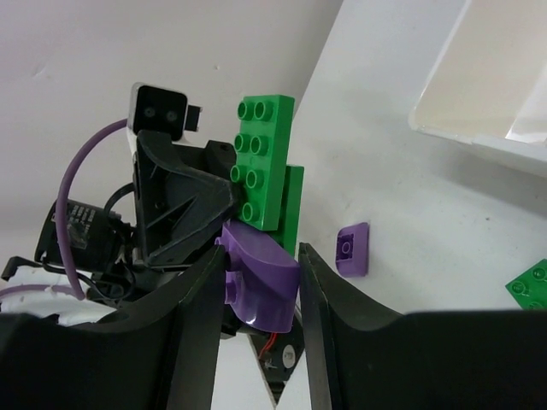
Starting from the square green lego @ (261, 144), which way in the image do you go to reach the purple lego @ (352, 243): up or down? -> Down
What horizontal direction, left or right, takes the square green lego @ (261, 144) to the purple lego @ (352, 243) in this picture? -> Right
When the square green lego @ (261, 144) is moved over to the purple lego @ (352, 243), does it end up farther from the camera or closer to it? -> Farther
